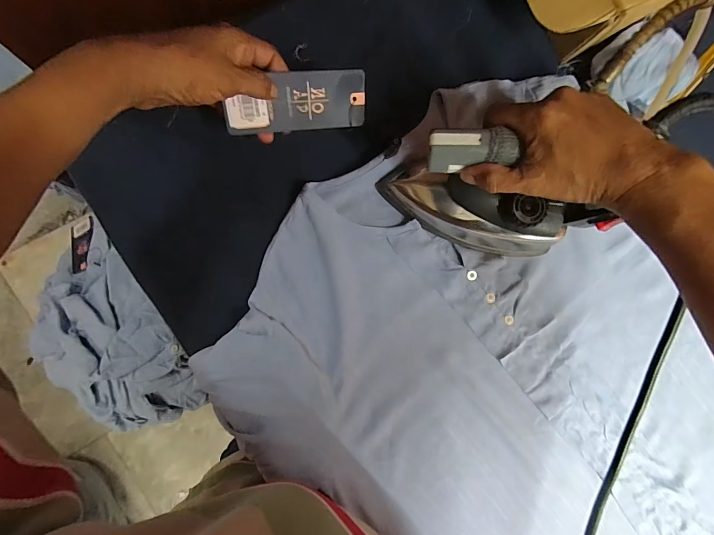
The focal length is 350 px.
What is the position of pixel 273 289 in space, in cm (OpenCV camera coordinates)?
(-8.1, 2.2, 33.9)

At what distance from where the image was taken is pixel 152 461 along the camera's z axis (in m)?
1.077

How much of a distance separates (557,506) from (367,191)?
39.3cm

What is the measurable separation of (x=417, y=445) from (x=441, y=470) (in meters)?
0.038

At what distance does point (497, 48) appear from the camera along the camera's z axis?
15.39 inches

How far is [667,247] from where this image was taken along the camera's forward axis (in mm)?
213

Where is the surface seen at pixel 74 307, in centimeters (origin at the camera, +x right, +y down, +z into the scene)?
(-44.3, 6.2, 55.0)

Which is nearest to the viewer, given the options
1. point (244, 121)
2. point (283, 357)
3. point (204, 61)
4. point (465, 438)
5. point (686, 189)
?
point (686, 189)

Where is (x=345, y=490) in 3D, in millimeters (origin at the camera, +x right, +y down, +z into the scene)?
(-11, 213, 336)

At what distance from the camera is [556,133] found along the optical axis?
0.228 m

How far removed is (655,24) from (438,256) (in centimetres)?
24.1

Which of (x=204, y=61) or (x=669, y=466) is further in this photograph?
(x=669, y=466)

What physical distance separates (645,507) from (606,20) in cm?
51.8

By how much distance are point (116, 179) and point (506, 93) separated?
0.403m

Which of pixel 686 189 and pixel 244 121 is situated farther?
pixel 244 121

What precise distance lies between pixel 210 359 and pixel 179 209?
0.148m

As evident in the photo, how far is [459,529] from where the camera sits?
35.9 centimetres

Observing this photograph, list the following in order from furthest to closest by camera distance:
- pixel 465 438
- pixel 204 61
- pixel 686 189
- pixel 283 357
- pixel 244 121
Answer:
pixel 465 438, pixel 283 357, pixel 244 121, pixel 204 61, pixel 686 189

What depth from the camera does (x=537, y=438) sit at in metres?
0.377

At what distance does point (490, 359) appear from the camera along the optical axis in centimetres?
37.3

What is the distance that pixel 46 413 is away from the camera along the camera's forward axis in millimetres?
1015

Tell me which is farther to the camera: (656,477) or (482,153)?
(656,477)

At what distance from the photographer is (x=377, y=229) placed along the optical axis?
0.360 meters
